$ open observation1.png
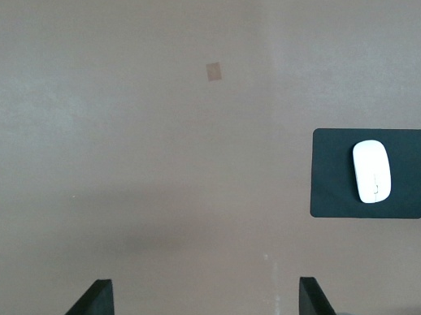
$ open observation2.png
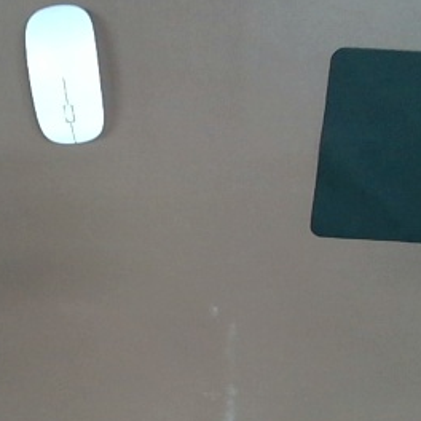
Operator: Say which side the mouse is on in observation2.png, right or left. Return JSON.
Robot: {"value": "left"}
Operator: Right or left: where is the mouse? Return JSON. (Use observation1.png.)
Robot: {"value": "right"}
